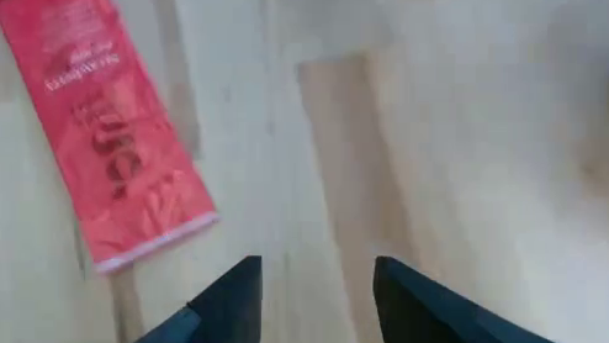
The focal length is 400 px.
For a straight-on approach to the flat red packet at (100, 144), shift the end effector 86 mm to the left and 24 mm up.
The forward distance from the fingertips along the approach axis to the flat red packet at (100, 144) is 59 mm.
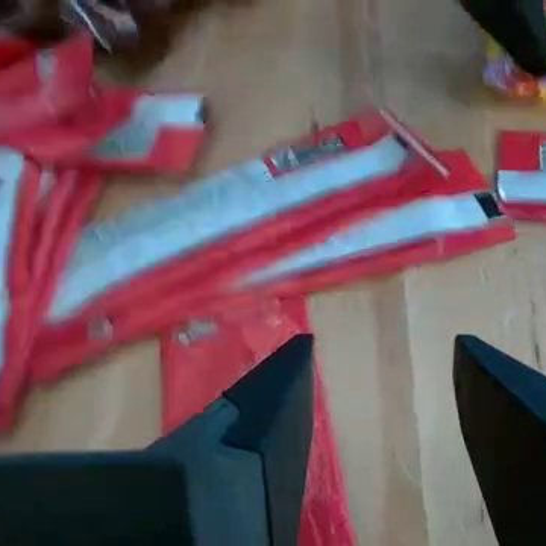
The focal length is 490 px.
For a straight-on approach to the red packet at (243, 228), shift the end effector 48 mm to the left and 9 mm up.
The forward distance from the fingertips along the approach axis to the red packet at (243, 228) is 75 mm.
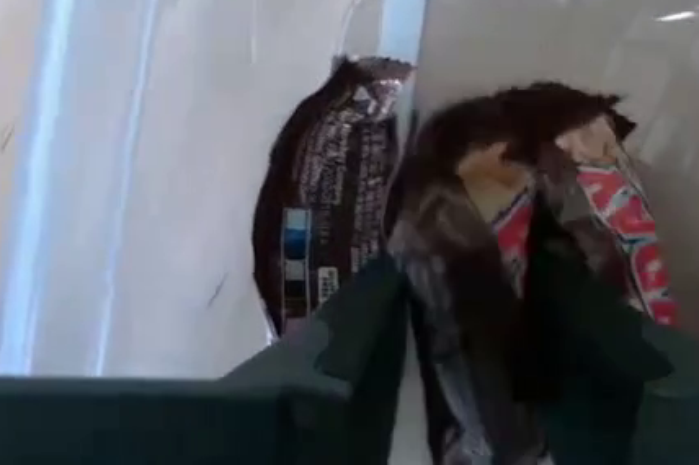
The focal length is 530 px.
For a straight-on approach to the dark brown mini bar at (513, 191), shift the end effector 8 mm to the right and 22 mm up.
